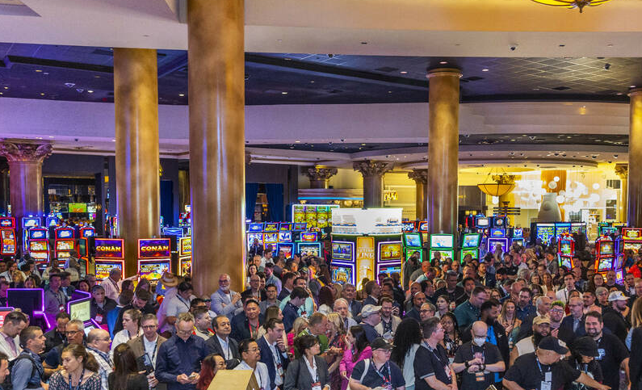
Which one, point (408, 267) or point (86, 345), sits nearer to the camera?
point (86, 345)

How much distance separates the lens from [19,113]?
20.6m

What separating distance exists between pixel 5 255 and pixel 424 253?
12.1m

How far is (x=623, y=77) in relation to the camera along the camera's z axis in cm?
1592

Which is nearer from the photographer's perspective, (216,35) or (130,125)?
(216,35)

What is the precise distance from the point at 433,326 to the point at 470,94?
15525 mm

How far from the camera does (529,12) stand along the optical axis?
8.74 m

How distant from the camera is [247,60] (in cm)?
1500

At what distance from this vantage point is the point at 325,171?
39018 millimetres

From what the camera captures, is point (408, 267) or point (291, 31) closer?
point (291, 31)

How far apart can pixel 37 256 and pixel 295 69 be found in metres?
8.55

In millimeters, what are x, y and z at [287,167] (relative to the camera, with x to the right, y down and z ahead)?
(-2057, -1690, 40342)

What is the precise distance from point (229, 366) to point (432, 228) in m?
11.2

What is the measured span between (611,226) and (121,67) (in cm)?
1946

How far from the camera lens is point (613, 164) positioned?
34997 mm

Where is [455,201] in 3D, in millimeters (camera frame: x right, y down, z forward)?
(3438, 162, 16057)

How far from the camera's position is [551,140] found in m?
25.0

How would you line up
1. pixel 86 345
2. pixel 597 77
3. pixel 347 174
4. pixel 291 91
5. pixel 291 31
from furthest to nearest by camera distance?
1. pixel 347 174
2. pixel 291 91
3. pixel 597 77
4. pixel 291 31
5. pixel 86 345

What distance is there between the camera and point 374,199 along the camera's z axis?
35.0 m

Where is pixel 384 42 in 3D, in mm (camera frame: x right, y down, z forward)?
(970, -2294, 9689)

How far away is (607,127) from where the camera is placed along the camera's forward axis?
20.2m

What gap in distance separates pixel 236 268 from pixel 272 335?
116 inches

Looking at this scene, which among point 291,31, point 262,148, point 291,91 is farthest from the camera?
point 262,148
